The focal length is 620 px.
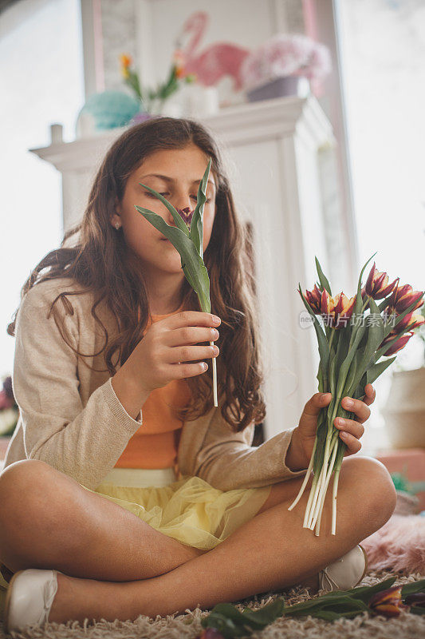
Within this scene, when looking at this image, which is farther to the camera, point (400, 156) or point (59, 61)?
point (59, 61)

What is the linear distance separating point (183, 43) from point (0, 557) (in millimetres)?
2328

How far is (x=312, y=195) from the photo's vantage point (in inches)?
90.7

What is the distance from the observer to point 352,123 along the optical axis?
249 centimetres

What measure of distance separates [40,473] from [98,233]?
0.54 metres

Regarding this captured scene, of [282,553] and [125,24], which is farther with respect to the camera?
[125,24]

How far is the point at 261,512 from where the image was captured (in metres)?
1.07

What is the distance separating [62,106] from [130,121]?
75 cm

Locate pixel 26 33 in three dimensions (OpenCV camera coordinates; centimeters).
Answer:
(-90, -139, 299)

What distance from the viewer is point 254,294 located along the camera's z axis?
5.13 feet

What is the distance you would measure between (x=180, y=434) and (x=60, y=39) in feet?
7.58

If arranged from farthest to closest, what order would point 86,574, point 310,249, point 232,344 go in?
point 310,249, point 232,344, point 86,574

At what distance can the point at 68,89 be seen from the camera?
9.46 ft

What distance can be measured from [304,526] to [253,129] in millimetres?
1586

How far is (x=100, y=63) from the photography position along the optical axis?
2.81m

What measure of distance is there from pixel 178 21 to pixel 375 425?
6.17 ft

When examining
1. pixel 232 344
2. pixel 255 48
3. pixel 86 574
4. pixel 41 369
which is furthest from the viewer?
pixel 255 48

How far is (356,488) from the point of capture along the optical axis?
3.21 feet

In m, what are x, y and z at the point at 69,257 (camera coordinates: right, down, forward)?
(-0.29, -0.13, 1.27)

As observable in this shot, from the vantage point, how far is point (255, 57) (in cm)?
228

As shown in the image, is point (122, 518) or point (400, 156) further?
point (400, 156)

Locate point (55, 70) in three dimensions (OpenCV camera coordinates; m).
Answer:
(-0.74, -1.17, 2.91)

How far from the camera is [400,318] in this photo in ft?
2.93
